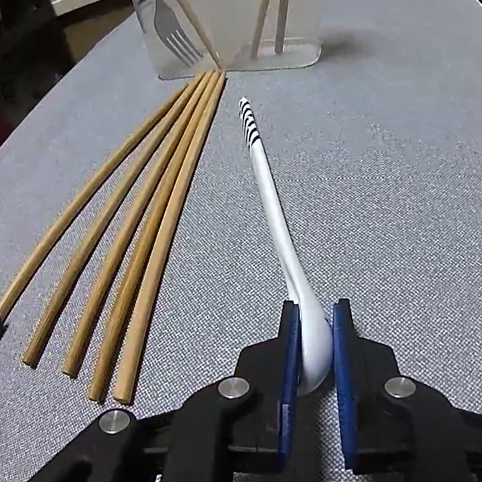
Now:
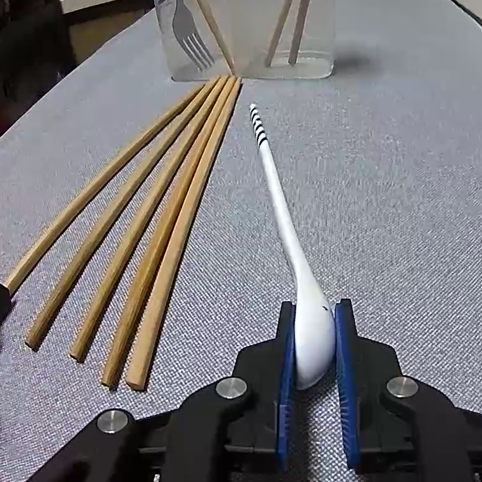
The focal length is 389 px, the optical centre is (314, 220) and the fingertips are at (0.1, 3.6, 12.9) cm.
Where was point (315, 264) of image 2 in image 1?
[304, 265]
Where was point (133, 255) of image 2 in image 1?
[119, 268]
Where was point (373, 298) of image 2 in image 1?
[354, 304]
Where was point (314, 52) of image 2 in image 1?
[300, 39]
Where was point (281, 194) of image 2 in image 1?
[274, 193]
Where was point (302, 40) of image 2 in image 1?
[285, 27]
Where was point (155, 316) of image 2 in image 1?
[138, 333]
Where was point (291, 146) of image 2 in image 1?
[275, 141]
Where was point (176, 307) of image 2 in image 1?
[160, 321]
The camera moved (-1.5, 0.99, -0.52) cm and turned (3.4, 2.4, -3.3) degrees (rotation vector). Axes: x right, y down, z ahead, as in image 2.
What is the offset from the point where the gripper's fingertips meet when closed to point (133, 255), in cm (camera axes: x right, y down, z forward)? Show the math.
In image 1: (119, 268)
Lens distortion: too large to triangulate
Depth by eye ≈ 15.9 cm
Right of the camera ≈ -8.0 cm
Down from the camera ≈ 1.6 cm
From the fingertips = (right, down, depth) − fingertips = (-8.0, 1.6, 15.9) − (0.1, 3.6, 12.9) = (-8.1, -2.0, 3.0) cm
If I closed now, would that point be between the fingertips? no
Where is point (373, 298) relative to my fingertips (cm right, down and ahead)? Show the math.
In image 1: (354, 304)
Lens distortion: small
With the camera's turn undone = (354, 304) rotated by (-3.4, -2.4, 3.3) degrees = (332, 330)
Shift in x = 332 − 373 = -41 px
Pixels from centre = 332 − 314 = 18 px
Depth = (focal length × move right − pixels from centre × move ahead) ÷ shift = (389 × (-1.5) − 18 × (-0.52)) ÷ (-41) = (-583.5 − (-9.36)) ÷ (-41) = -574.14 ÷ (-41) = 14.0 cm
Right of the camera = (x − centre x) × depth ÷ focal length = (373 − 314) × 14.0 ÷ 389 = 2.1 cm
Down from the camera = (y − centre y) × depth ÷ focal length = (298 − 220) × 14.0 ÷ 389 = 2.8 cm
From the fingertips = (right, down, depth) − fingertips = (2.1, 2.8, 14.0) − (0.1, 3.6, 12.9) = (2.0, -0.8, 1.1) cm
If I closed now, would that point be between the fingertips? maybe
